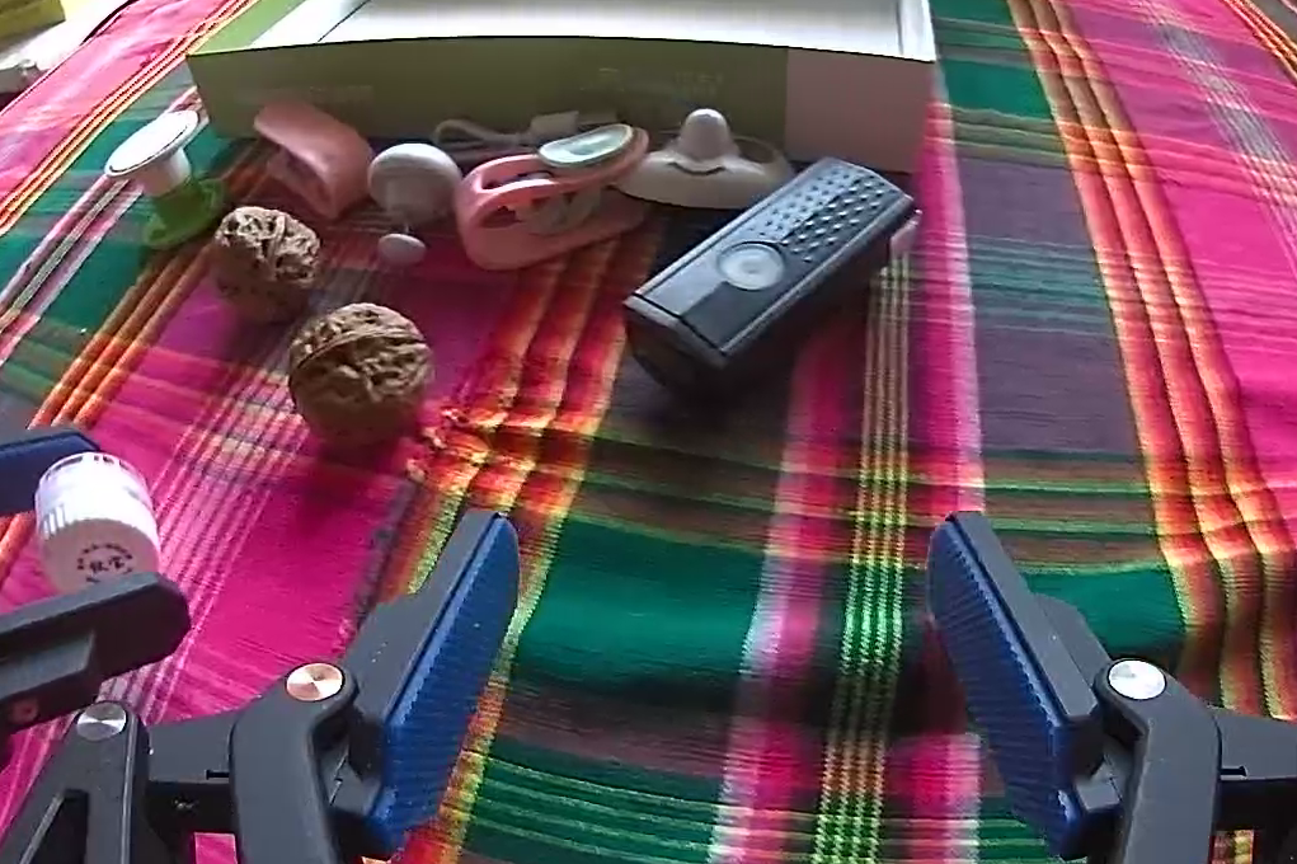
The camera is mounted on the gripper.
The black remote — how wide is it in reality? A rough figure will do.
1 inch

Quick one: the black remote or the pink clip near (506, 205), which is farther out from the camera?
The pink clip

